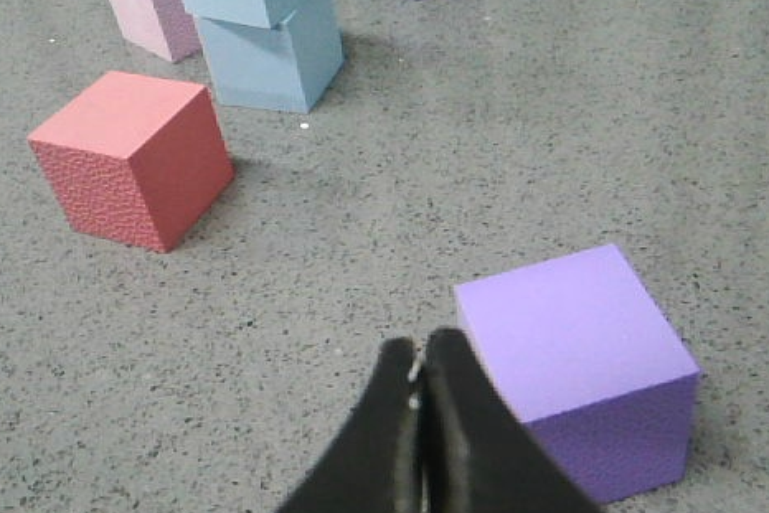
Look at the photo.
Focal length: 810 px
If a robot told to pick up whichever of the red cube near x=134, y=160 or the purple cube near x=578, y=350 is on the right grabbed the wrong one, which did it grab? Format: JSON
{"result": "the red cube"}
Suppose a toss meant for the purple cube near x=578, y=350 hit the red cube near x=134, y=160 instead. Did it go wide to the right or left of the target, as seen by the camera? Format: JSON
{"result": "left"}
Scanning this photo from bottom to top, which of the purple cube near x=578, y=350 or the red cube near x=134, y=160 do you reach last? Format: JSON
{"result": "the red cube"}
